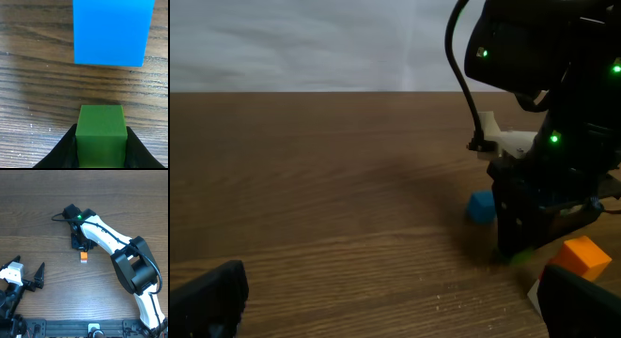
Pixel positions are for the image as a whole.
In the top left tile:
What's the camera's distance to the spot at pixel (158, 72)? It's roughly 8.5 centimeters from the lens.
distance camera the green cube at pixel (101, 122) Approximately 8.3 centimeters.
what is distance between the blue cube at pixel (110, 30) and the green cube at pixel (101, 122) It's about 5.0 centimeters.
Please tell me the depth of the blue cube at pixel (110, 30) as seen from the camera. The blue cube at pixel (110, 30) sits about 5.3 centimeters away.
